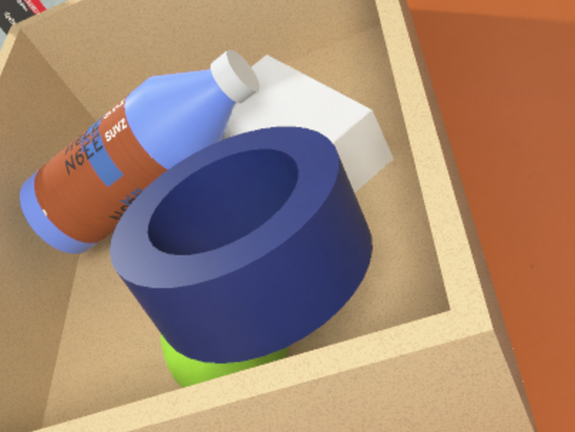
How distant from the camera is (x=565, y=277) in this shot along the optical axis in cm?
36.4

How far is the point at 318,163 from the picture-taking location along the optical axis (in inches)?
12.64

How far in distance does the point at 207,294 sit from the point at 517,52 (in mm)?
319

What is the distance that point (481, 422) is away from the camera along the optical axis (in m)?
0.268

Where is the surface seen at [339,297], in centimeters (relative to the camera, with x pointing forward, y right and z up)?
(31.1, 2.3, -3.6)

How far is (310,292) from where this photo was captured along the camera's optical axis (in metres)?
0.300

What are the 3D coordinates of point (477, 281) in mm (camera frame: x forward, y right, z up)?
(240, 65, -22)

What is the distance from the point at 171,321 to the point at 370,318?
13.0cm

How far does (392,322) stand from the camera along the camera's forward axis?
1.271 ft

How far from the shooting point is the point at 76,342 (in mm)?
485

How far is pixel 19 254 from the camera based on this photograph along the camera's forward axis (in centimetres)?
48.2

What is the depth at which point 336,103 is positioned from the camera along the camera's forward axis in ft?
1.512
